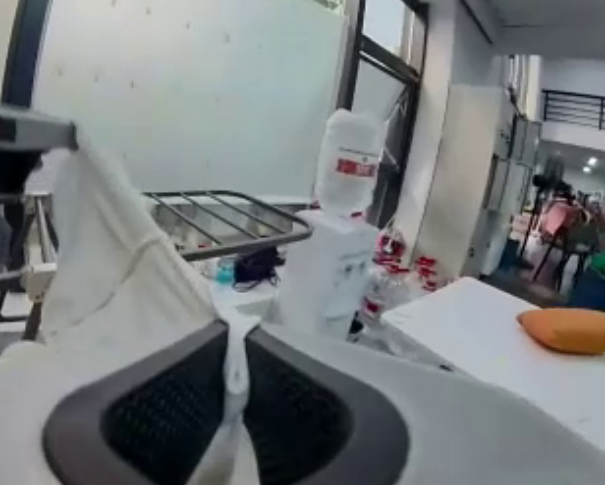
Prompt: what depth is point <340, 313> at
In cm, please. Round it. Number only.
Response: 144

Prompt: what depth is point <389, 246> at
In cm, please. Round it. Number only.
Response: 240

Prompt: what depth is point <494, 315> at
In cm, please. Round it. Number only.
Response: 96

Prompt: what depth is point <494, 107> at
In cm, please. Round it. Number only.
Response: 192

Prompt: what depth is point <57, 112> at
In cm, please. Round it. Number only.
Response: 81

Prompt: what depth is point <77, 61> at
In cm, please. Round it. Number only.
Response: 78

